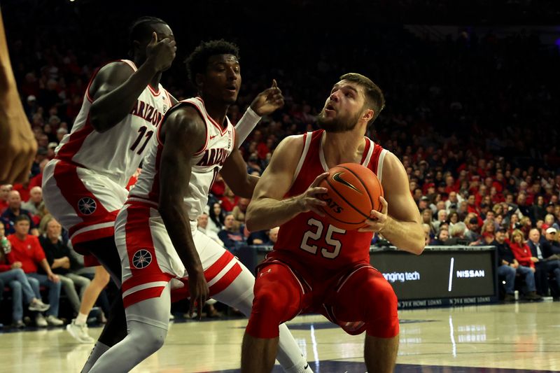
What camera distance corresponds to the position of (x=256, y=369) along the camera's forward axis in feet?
13.3

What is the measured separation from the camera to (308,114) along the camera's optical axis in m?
21.1

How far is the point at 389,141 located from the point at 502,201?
10.9 feet

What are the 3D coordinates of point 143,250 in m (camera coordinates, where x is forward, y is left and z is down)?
(4.14, 0.66, 0.31)

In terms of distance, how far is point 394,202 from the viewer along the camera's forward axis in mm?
4500

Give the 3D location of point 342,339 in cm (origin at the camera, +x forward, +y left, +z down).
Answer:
(852, -62, 152)

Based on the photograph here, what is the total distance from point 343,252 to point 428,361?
2.52m

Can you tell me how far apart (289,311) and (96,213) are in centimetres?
119

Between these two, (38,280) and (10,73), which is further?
(38,280)

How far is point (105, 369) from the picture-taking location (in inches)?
155

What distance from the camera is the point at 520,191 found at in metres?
20.1

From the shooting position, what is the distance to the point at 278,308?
4.07 meters

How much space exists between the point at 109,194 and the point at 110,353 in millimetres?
1017

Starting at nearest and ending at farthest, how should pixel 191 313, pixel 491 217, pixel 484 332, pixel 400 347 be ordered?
pixel 191 313, pixel 400 347, pixel 484 332, pixel 491 217

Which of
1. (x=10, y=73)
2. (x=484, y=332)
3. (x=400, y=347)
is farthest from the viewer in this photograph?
(x=484, y=332)

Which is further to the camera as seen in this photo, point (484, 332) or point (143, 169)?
point (484, 332)

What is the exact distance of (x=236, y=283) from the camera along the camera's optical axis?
14.4 feet

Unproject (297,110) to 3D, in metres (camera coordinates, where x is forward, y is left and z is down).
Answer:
(21.09, -0.42, -1.86)

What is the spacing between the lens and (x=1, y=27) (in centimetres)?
190

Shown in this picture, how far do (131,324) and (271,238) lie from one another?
28.1 ft

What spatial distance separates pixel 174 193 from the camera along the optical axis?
4047mm

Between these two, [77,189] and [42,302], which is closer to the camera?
[77,189]

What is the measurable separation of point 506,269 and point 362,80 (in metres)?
11.9
